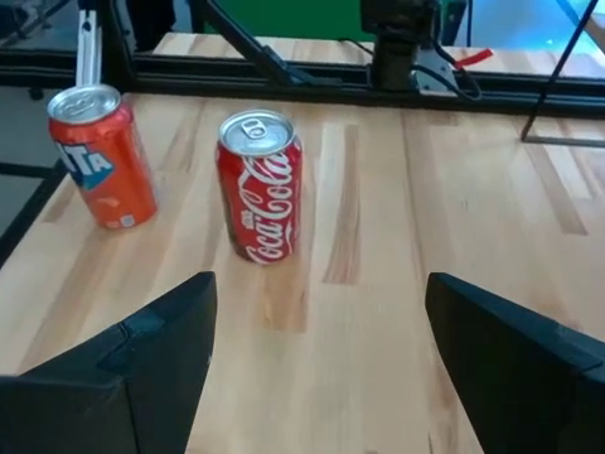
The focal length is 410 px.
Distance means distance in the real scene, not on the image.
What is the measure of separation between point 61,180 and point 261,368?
0.306 m

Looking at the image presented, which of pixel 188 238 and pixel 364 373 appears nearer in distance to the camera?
pixel 364 373

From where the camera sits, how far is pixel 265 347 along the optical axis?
31.6 cm

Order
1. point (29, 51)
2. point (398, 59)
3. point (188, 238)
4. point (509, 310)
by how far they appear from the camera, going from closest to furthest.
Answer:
point (509, 310) → point (188, 238) → point (398, 59) → point (29, 51)

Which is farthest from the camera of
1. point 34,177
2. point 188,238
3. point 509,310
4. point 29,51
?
point 34,177

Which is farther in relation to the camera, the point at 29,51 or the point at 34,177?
the point at 34,177

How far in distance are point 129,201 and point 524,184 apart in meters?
0.404

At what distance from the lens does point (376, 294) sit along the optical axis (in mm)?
350

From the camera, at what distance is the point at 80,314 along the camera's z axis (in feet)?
1.082

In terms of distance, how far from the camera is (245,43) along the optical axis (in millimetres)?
491

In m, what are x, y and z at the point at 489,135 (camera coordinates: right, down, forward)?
(0.228, -0.112, 0.501)

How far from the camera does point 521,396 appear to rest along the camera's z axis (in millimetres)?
72

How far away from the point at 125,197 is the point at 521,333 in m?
0.350

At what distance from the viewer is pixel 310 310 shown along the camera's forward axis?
339mm

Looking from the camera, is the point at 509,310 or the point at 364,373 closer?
the point at 509,310

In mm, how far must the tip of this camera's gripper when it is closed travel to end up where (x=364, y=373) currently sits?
219

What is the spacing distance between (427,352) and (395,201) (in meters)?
0.163

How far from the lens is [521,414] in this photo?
0.236 feet

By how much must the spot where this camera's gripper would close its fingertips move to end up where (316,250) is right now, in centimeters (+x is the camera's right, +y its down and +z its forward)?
(0.5, 0.4, 27.0)

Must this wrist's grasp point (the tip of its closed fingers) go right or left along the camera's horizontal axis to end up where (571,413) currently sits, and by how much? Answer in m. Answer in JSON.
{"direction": "right", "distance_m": 0.031}

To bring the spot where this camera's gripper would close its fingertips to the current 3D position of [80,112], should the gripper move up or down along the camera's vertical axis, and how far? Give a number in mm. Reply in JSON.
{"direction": "up", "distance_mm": 105}

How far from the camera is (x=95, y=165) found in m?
0.324

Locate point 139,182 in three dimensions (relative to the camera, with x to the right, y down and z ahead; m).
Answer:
(-0.145, -0.040, 0.360)

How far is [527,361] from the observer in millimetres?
70

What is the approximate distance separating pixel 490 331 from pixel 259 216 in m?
0.246

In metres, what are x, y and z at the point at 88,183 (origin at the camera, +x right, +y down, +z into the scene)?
(-0.179, -0.036, 0.338)

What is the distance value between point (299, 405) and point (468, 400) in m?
0.222
